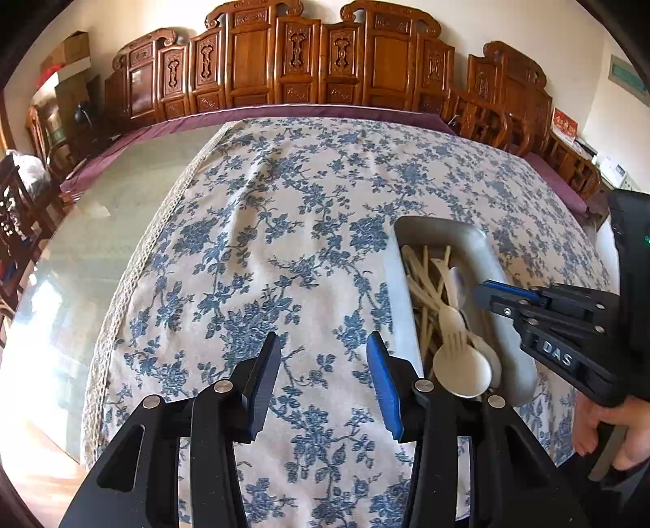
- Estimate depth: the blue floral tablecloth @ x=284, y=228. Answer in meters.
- 0.312 m
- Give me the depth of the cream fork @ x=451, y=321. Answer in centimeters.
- 20.5 cm
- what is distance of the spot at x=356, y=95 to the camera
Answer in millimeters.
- 1010 mm
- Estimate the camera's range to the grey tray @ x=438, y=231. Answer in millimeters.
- 271 mm
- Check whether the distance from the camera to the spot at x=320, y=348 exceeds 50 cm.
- no
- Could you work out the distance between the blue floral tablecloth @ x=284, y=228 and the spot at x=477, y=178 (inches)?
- 17.1 in
